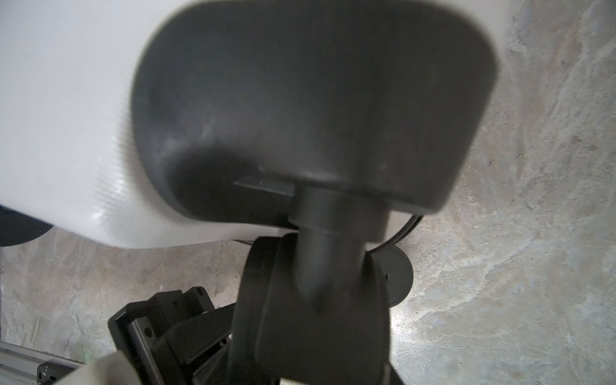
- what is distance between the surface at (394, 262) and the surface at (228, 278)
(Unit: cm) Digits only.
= 20.9
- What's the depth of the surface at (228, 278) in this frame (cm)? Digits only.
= 29.3
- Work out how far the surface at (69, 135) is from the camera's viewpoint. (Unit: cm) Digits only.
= 5.6
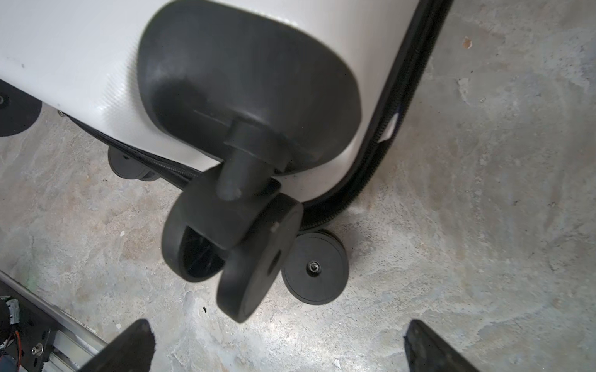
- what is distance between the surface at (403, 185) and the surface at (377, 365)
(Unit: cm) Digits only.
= 15.3
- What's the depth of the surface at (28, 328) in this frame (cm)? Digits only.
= 34.7
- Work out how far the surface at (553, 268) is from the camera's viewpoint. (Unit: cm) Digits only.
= 22.2
